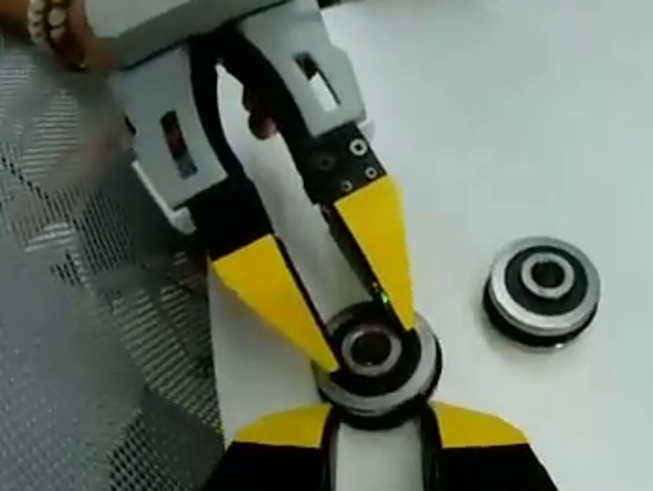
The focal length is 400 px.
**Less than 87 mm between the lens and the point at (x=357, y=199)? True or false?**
false

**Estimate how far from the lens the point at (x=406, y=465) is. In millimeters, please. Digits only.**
115

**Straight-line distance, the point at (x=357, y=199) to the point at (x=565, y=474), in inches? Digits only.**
4.5

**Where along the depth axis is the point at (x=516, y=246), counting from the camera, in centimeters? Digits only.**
13.7

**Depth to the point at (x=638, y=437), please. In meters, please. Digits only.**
0.093

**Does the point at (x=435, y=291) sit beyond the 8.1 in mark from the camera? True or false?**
false

